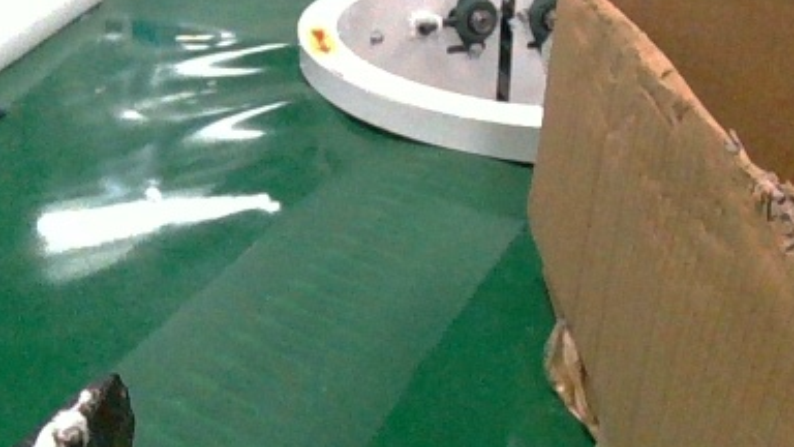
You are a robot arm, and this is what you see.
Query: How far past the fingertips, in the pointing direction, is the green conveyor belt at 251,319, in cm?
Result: Around 31.6 centimetres forward.
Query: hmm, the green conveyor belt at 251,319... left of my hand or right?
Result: I'm going with left.
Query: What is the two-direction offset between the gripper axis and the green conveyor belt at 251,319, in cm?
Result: Shift 10.5 centimetres left and 23.4 centimetres down.
